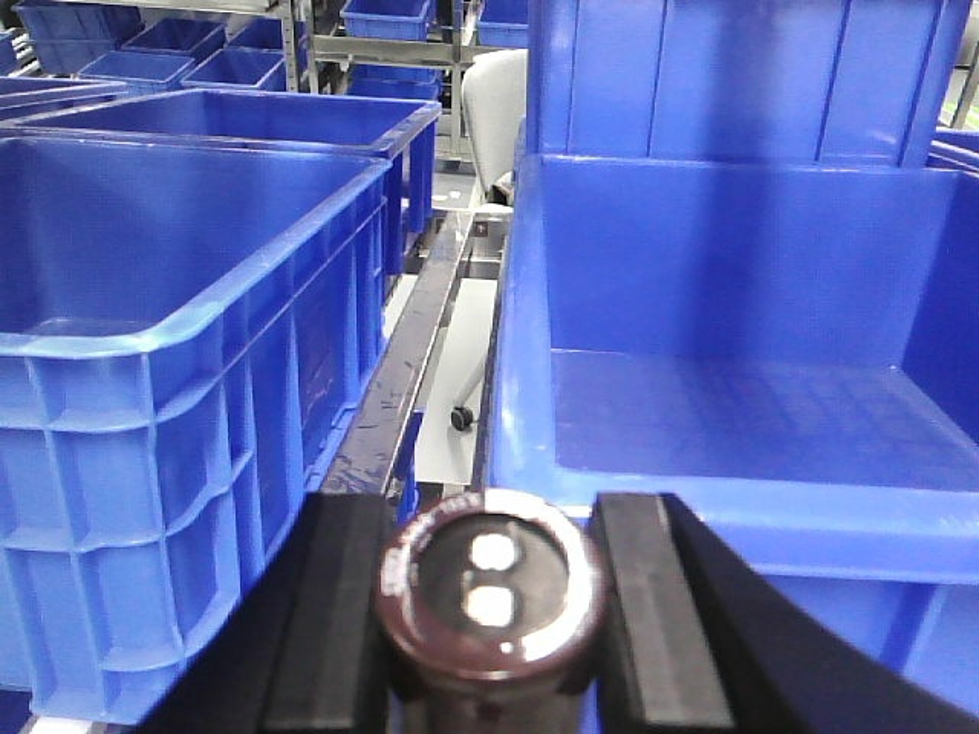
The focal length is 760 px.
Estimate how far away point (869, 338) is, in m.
0.626
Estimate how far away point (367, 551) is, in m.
0.093
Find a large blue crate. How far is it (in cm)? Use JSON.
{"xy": [185, 328], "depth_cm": 25.3}
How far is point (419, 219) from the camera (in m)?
0.963
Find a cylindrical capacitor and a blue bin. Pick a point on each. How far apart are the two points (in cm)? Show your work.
Cylindrical capacitor: pixel (491, 584), depth ~ 9.0 cm
Blue bin: pixel (172, 118), depth ~ 92.2 cm
Gap across the image ~ 48.7 cm
Depth gap = 92.2 - 9.0 = 83.2 cm
Distance = sqrt(gap across the image**2 + depth gap**2) = sqrt(48.7**2 + 83.2**2) = 96.4 cm
